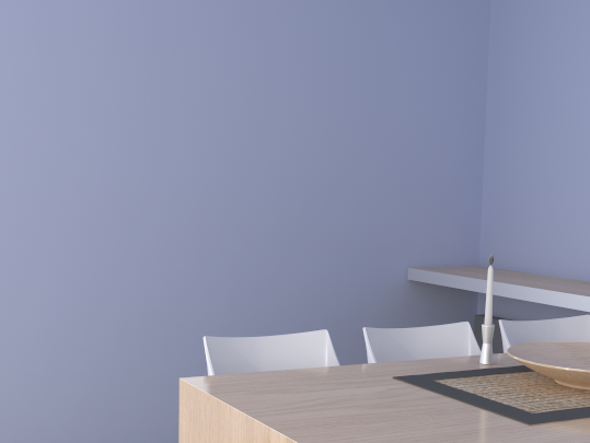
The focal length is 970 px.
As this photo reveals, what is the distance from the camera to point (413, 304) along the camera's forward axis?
510 centimetres

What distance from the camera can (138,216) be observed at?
14.5ft

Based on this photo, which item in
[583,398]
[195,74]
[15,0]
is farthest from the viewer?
[195,74]

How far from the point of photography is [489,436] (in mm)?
2129

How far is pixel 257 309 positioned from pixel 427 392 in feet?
7.14

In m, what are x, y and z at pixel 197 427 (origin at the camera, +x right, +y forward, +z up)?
(-0.26, 2.58, -0.55)

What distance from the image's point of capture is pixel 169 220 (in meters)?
4.47

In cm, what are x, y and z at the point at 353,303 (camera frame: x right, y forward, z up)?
(30, 493, -42)

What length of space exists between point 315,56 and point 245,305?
1.25m

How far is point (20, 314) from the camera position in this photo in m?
4.19

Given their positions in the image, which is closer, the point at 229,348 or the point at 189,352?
the point at 229,348

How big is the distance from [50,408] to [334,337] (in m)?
1.45

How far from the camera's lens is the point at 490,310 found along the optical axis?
301 centimetres

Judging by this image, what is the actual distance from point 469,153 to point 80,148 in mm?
2081

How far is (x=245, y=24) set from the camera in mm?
4600

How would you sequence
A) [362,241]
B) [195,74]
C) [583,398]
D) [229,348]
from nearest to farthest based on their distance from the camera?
[583,398], [229,348], [195,74], [362,241]

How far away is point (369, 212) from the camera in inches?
195

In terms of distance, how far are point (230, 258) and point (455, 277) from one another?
3.59ft

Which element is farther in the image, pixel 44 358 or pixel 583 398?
pixel 44 358

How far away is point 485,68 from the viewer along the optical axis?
5228mm

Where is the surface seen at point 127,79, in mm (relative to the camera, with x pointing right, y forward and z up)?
(-738, 4359, 624)

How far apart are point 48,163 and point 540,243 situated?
2.39 m

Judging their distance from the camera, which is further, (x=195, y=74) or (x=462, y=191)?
(x=462, y=191)
